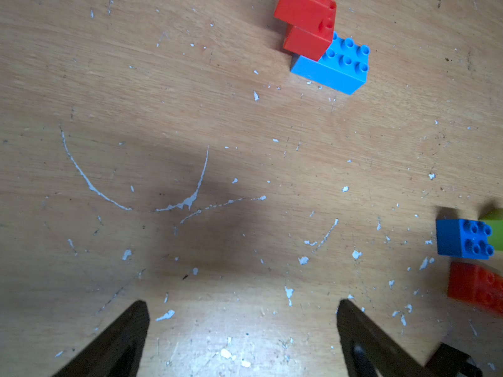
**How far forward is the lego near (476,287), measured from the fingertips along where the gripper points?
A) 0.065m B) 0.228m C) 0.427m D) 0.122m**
A

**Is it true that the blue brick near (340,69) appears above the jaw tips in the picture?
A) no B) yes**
B

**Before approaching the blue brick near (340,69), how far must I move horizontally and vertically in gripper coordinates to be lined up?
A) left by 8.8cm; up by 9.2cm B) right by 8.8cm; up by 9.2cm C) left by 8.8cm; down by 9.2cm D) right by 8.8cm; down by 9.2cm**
B

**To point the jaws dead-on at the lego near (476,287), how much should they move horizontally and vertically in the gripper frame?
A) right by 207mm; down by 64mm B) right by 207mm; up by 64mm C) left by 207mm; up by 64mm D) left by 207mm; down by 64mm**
A

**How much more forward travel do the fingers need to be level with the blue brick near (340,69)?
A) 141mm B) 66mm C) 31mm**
A

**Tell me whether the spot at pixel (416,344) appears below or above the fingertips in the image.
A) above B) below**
B

